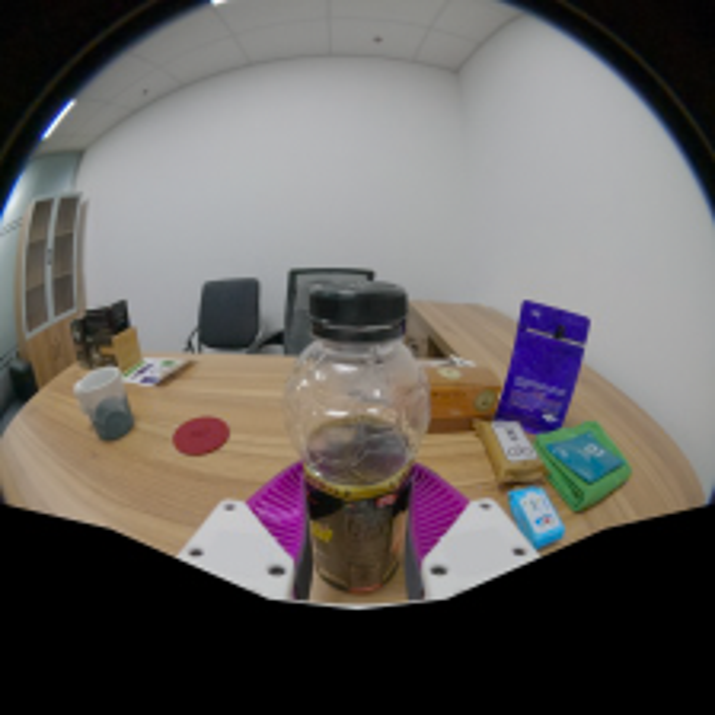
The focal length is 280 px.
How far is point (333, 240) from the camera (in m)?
1.571
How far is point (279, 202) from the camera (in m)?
1.471
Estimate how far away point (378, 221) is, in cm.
154.0
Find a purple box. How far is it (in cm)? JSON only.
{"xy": [547, 362], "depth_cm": 35.2}
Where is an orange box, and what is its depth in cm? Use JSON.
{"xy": [458, 397], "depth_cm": 36.6}
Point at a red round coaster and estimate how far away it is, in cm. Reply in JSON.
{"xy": [202, 432], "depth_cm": 35.1}
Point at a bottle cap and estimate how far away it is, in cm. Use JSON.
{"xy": [320, 295], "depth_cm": 9.0}
